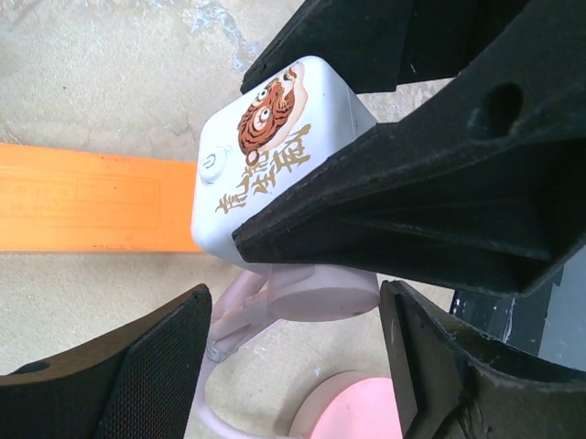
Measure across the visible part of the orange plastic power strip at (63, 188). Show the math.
Physical size ≈ 4.8 cm
Edge pixels: (63, 250), (64, 150)
Apparent size = √((64 - 63)² + (250 - 150)²) = 100 px
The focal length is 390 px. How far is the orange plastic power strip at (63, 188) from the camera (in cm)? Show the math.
Distance = focal length · physical size / apparent size = 390 · 4.8 / 100 = 18.7 cm
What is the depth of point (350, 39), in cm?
12.6
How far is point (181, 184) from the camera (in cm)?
21.5
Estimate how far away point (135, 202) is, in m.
0.20
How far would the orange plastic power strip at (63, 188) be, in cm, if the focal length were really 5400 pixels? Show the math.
Distance = focal length · physical size / apparent size = 5400 · 4.8 / 100 = 259.2 cm
